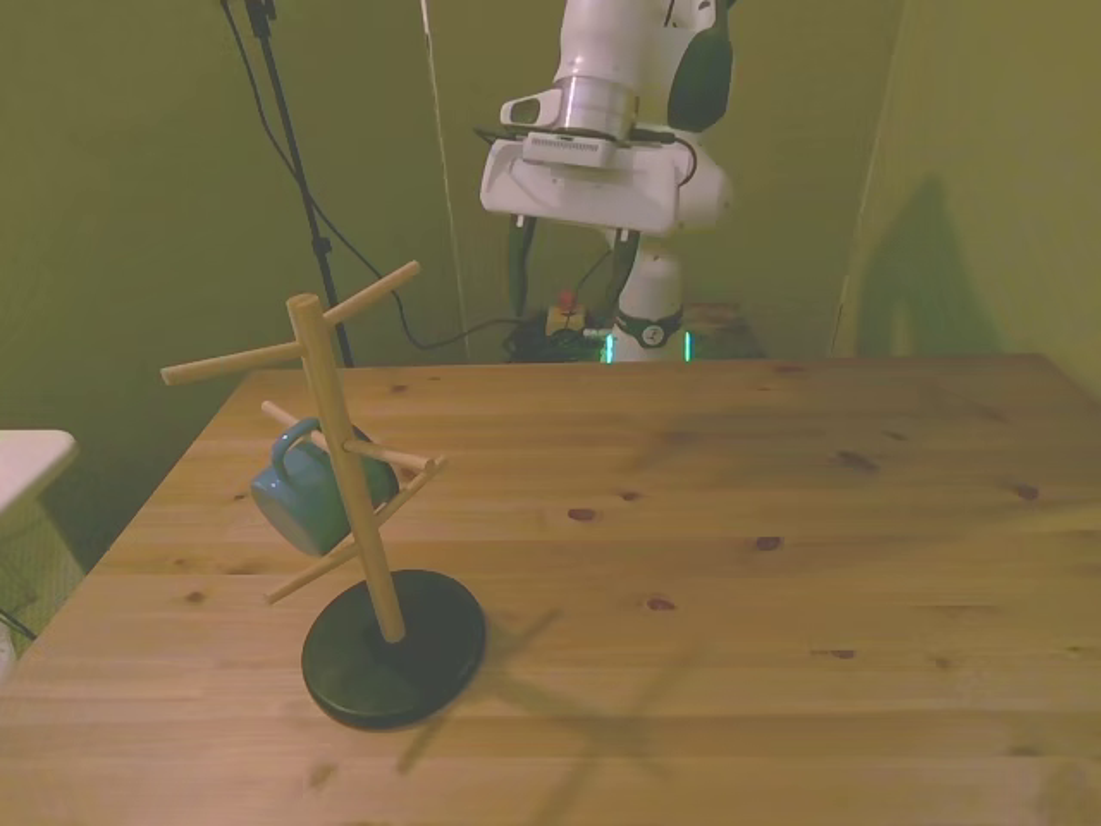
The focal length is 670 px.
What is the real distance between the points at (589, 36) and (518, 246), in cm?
19.8
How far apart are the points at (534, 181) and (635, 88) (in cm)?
12.6
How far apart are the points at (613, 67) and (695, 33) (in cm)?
13.8
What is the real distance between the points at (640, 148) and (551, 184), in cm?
9.1
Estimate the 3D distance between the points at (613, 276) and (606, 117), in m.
0.142
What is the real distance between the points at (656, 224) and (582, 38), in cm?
18.0
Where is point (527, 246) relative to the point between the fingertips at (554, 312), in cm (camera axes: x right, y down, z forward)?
-2.8, -6.6, -0.2
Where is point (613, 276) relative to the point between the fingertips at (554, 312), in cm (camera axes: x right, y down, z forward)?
5.6, -3.0, -3.2
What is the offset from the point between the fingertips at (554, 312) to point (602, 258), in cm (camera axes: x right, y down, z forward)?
4.6, -4.7, -3.2
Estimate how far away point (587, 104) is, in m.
0.612
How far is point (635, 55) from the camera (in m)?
0.620
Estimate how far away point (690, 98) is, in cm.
68.4
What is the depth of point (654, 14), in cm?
62.2
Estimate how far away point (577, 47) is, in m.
0.617
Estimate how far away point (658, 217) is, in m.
0.624
